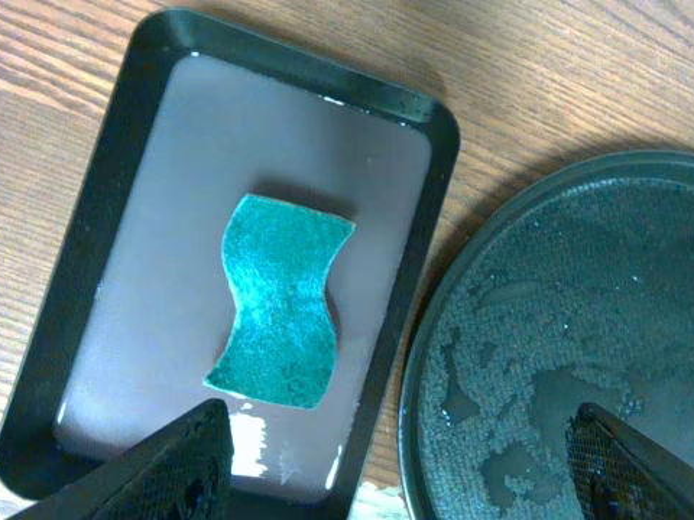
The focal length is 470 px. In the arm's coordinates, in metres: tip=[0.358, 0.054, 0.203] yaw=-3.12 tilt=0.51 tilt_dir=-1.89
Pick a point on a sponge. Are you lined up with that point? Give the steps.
Sponge: pixel (284, 237)
Going straight down, the gripper lands at: (339, 320)
Offset right in the image ≈ -0.034 m
Offset up in the image ≈ 0.052 m
Image right, in the arm's axes = (cos(yaw), sin(yaw)) = (cos(-3.12), sin(-3.12)) = (-1.000, -0.022)
Image up, in the arm's axes = (-sin(yaw), cos(yaw)) = (0.022, -1.000)
Move = offset right × image right + offset up × image up = -0.034 × (-1.000, -0.022) + 0.052 × (0.022, -1.000) = (0.035, -0.051) m
Goal = tip + move = (0.358, 0.054) + (0.035, -0.051) = (0.393, 0.003) m
Length of the move = √(0.035² + (-0.051)²) = 0.062 m
Lined up (within 0.02 m)? 0.062 ≥ 0.02, so no
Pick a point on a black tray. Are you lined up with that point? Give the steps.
Black tray: pixel (177, 35)
Going straight down, the gripper lands at: (339, 320)
Offset right in the image ≈ -0.096 m
Offset up in the image ≈ 0.168 m
Image right, in the arm's axes = (cos(yaw), sin(yaw)) = (cos(-3.12), sin(-3.12)) = (-1.000, -0.022)
Image up, in the arm's axes = (-sin(yaw), cos(yaw)) = (0.022, -1.000)
Move = offset right × image right + offset up × image up = -0.096 × (-1.000, -0.022) + 0.168 × (0.022, -1.000) = (0.100, -0.166) m
Goal = tip + move = (0.358, 0.054) + (0.100, -0.166) = (0.458, -0.112) m
Length of the move = √(0.100² + (-0.166)²) = 0.194 m
Lined up (within 0.02 m)? 0.194 ≥ 0.02, so no
